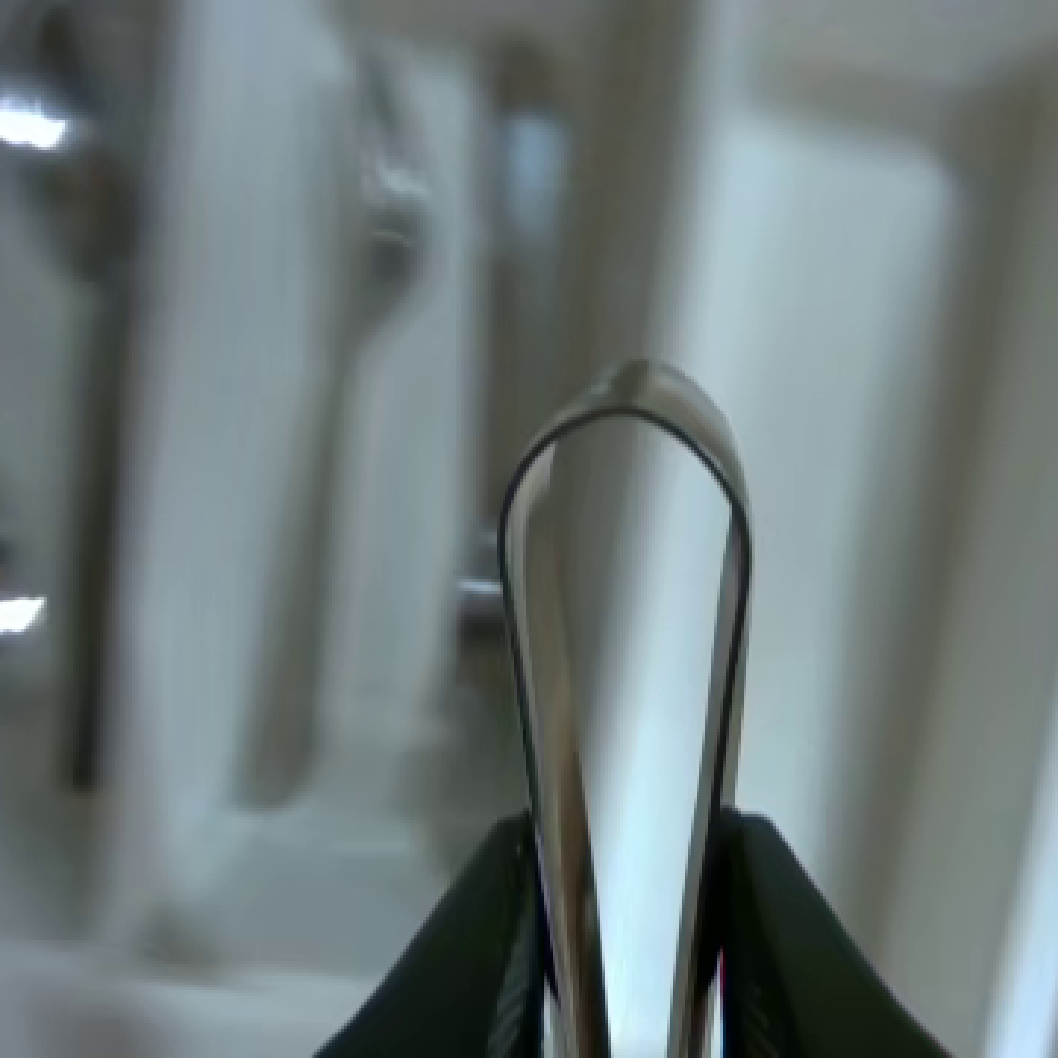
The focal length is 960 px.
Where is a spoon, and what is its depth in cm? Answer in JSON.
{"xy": [386, 186], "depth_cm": 23.4}
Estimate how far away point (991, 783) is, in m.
0.253
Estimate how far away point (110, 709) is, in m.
0.243
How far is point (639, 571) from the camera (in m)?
0.247
